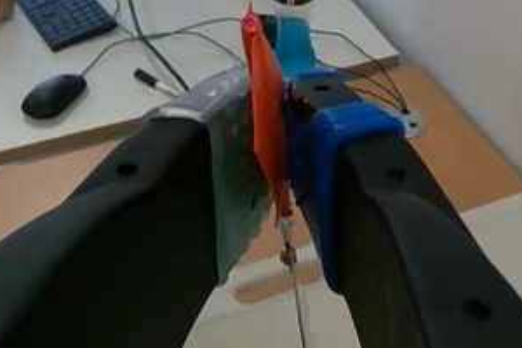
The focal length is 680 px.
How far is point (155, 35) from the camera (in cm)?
115.0
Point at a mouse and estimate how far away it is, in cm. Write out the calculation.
Position in the image: (56, 91)
Opposite edges: (31, 117), (74, 74)
Size in the image = √((74 - 31)² + (117 - 74)²) = 61 px
Real size ≈ 9.1 cm
Depth = focal length · real size / size in the image = 680 · 9.1 / 61 = 101.4 cm
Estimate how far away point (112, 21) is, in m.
1.16
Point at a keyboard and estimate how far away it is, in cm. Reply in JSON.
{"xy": [65, 13], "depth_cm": 117.1}
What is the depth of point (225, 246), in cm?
11.1
